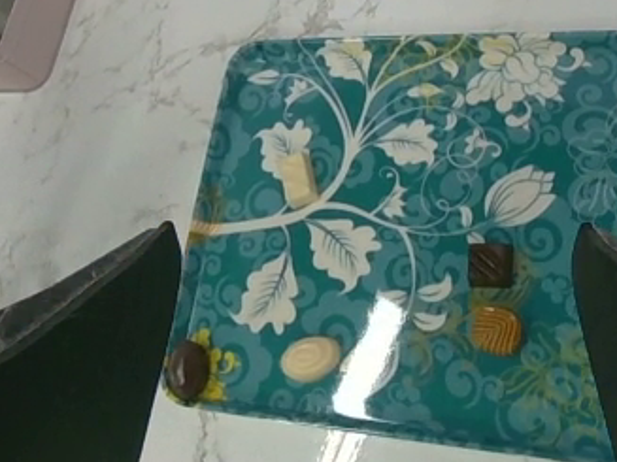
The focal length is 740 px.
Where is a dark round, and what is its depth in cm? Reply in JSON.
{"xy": [189, 357], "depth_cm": 47.5}
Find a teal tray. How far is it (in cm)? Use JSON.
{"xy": [446, 142], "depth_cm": 49.7}
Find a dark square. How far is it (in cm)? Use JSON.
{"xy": [491, 259], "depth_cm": 44.6}
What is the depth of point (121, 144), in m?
0.58
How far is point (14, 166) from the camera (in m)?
0.60
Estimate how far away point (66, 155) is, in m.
0.59
